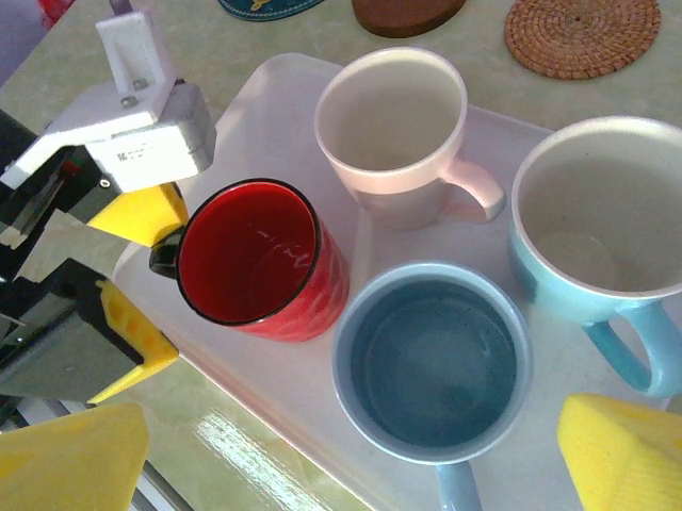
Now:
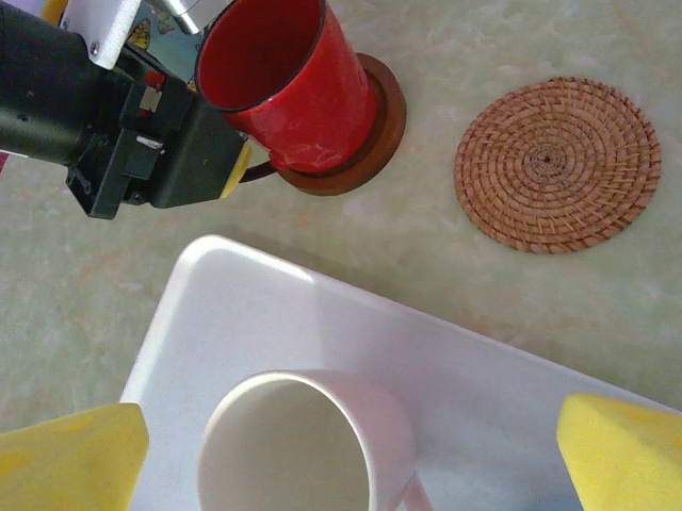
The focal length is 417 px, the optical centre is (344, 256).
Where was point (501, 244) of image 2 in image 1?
[535, 72]
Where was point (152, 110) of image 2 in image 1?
moved
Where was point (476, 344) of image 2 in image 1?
[508, 134]
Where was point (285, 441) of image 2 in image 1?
[360, 155]
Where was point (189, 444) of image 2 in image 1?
hidden
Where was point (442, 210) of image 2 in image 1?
[491, 50]
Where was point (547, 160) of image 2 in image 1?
[577, 19]
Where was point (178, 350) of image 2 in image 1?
[241, 143]
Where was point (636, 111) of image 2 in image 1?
out of view
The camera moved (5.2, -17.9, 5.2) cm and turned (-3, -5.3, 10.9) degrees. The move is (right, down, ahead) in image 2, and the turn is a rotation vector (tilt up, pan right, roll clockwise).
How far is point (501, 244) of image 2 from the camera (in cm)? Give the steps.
In image 1: (535, 72)
Lens distortion: small
Without the rotation = (535, 72) rotated by (3, 5.3, -10.9) degrees = (546, -3)
Disparity in y = -3 − 244 = -247 px
Pixels from centre = -3 − 256 = -259 px
Depth = (focal length × move down − pixels from centre × move ahead) ÷ disparity = (417 × (-17.9) − (-259) × 5.2) ÷ (-247) = (-7464.3 − (-1346.8)) ÷ (-247) = -6117.5 ÷ (-247) = 24.8 cm
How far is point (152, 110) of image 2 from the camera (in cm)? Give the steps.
In image 1: it moved, so can't triangulate
Estimated depth ≈ 17.6 cm
